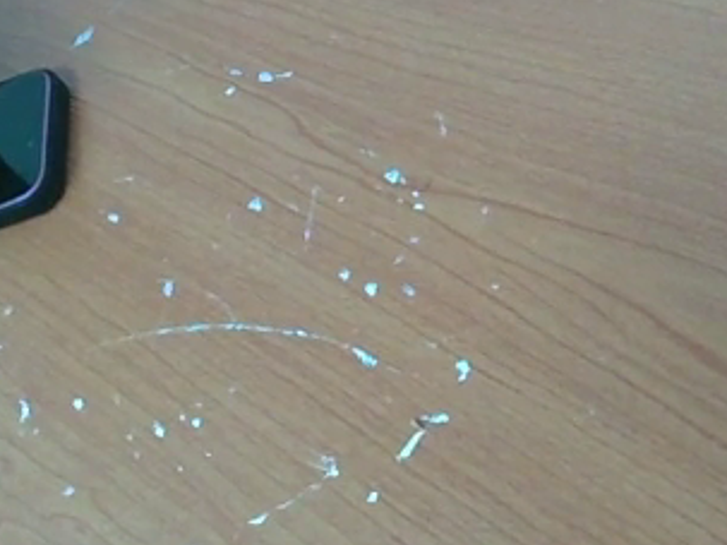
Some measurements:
In this image, the depth of the surface at (130, 159) is roughly 0.40 meters.
The distance from the camera to the surface at (505, 476) is 0.28 meters.
The surface at (267, 342) appears at a camera distance of 0.33 meters.
The estimated depth of the surface at (637, 99) from the camera is 0.31 meters.
The camera sees the surface at (476, 486) at a depth of 0.28 meters.
